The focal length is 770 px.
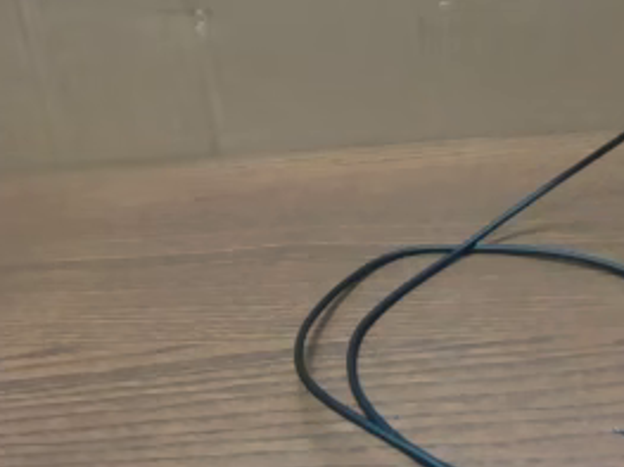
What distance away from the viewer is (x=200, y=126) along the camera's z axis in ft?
2.043

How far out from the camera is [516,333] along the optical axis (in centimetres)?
39.7

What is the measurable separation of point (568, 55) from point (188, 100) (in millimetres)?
294

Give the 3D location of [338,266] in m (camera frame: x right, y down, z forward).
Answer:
(0.016, 0.019, 0.469)

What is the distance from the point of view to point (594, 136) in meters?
0.573

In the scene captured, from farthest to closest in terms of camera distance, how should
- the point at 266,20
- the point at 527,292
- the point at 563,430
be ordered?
the point at 266,20, the point at 527,292, the point at 563,430

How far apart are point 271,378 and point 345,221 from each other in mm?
152

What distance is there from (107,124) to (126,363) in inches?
10.86

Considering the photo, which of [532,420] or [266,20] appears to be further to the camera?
[266,20]

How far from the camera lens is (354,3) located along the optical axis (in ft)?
1.841

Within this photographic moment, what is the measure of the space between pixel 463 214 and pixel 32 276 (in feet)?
0.938

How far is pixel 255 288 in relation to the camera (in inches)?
18.15

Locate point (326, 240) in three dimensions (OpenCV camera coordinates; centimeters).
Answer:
(0.9, 0.4, 49.9)

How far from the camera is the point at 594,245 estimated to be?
45.5 cm

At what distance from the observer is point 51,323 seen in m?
0.458

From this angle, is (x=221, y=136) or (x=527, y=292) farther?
(x=221, y=136)

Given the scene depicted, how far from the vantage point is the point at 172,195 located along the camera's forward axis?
584 millimetres

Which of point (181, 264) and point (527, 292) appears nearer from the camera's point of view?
point (527, 292)

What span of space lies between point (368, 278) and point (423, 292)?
0.035 meters

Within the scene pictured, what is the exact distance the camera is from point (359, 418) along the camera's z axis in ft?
1.151

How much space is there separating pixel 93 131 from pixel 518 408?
428 mm

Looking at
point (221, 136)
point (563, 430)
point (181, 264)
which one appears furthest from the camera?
point (221, 136)

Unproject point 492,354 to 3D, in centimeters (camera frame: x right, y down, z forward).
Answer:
(8.9, 5.9, 38.5)
